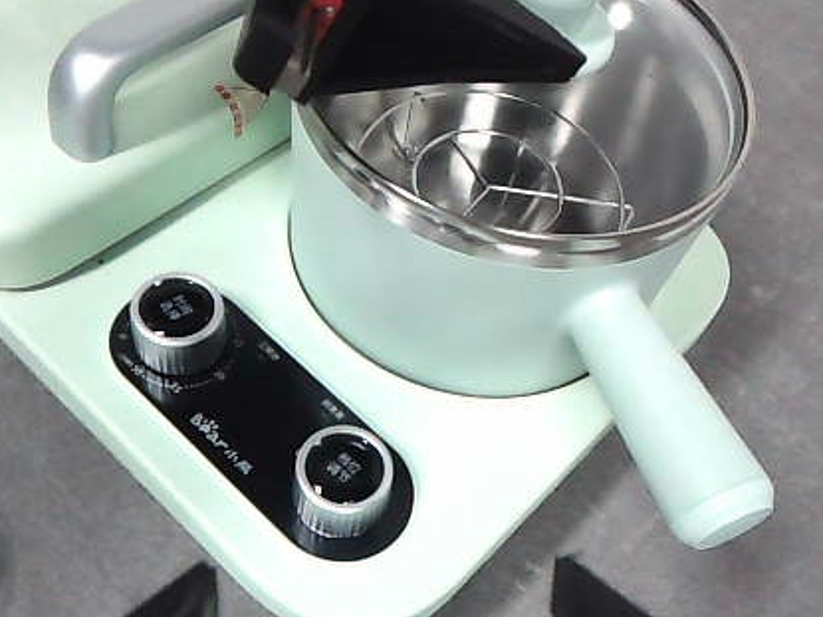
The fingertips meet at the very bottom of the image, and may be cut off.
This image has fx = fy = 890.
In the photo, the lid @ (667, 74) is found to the right of the gripper.
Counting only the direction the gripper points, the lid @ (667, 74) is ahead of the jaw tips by 23.2 centimetres.
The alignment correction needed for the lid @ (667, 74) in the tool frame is 10.1 centimetres right and 5.7 centimetres up.
